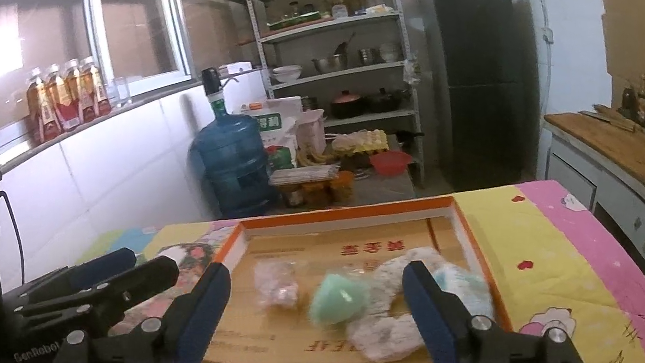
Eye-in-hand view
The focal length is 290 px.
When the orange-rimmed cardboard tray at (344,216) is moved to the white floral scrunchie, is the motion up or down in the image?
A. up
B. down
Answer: B. down
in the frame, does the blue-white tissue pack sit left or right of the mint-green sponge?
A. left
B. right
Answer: B. right
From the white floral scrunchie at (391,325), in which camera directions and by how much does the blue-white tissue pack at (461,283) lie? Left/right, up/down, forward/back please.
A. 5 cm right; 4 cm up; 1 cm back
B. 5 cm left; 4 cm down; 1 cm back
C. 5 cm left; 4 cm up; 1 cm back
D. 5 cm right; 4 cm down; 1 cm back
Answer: A. 5 cm right; 4 cm up; 1 cm back
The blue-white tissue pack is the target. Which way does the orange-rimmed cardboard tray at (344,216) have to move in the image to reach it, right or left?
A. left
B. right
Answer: B. right
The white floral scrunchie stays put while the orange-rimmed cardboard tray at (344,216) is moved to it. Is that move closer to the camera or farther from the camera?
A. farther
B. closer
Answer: B. closer
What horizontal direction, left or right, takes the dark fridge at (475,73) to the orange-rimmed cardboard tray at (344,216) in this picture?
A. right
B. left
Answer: B. left
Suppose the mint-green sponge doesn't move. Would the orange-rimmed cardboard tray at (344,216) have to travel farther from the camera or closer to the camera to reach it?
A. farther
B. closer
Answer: B. closer
